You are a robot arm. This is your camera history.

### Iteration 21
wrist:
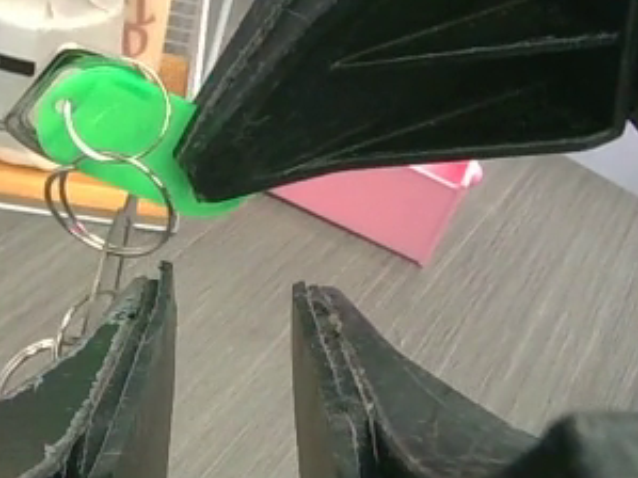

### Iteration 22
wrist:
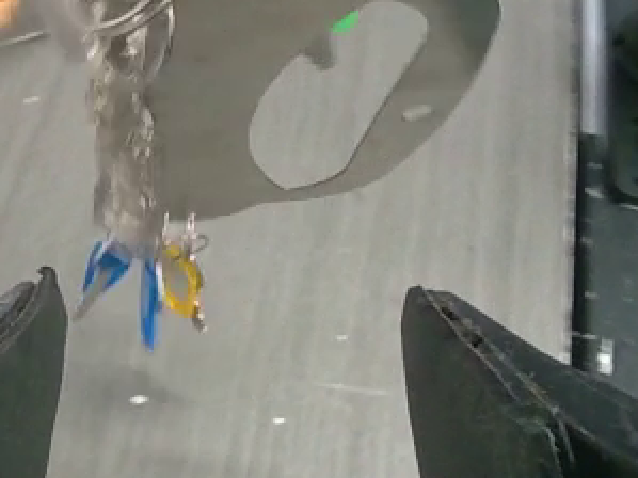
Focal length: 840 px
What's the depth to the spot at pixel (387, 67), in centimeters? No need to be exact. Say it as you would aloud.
forty-seven centimetres
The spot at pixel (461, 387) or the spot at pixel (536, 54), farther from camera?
the spot at pixel (536, 54)
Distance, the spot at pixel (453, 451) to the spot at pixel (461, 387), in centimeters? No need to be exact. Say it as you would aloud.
one centimetre
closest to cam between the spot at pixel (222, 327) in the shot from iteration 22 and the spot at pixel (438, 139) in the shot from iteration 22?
the spot at pixel (222, 327) in the shot from iteration 22
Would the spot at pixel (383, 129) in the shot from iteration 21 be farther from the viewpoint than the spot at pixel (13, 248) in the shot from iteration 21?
no
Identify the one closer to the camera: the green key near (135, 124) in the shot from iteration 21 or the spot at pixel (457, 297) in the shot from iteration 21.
the green key near (135, 124) in the shot from iteration 21
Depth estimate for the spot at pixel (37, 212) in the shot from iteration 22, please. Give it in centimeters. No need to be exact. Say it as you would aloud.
forty centimetres
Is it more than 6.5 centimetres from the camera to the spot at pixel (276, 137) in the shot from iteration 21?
yes
